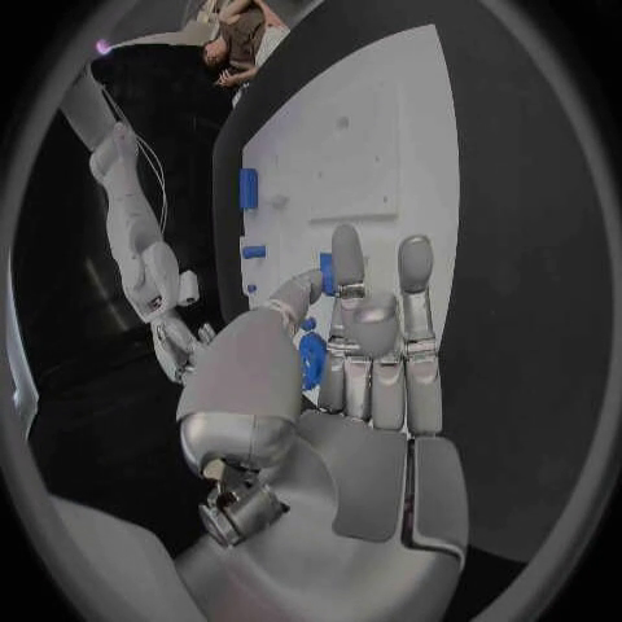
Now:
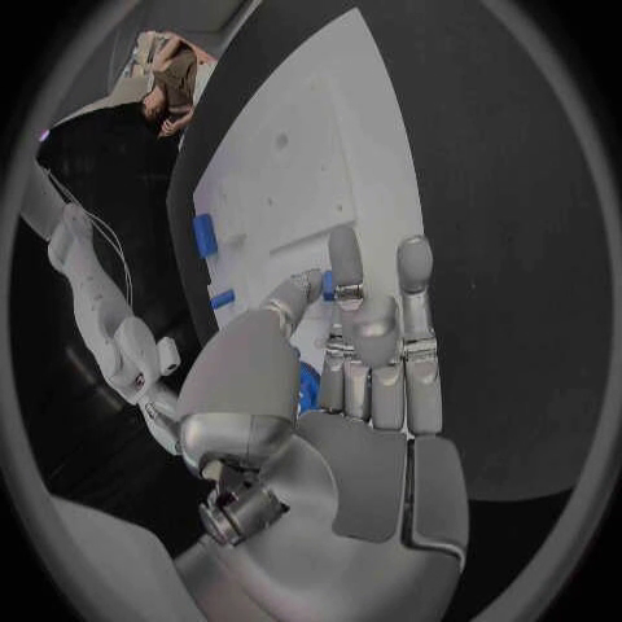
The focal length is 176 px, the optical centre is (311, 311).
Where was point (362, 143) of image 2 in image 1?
[416, 148]
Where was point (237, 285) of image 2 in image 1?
[271, 244]
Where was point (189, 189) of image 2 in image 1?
[240, 142]
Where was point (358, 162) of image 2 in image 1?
[409, 164]
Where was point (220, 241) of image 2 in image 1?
[262, 198]
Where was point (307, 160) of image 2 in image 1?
[363, 147]
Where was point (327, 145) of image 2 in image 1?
[384, 140]
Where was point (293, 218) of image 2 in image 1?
[339, 195]
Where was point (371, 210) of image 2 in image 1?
[412, 210]
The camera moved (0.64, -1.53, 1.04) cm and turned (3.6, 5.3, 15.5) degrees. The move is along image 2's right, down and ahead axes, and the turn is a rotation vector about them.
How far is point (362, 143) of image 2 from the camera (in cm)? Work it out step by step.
In image 1: (416, 148)
Lens distortion: too large to triangulate
Depth ≈ 11.3 cm
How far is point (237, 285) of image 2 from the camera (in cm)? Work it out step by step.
In image 1: (271, 244)
Lens distortion: too large to triangulate
Depth ≈ 28.7 cm
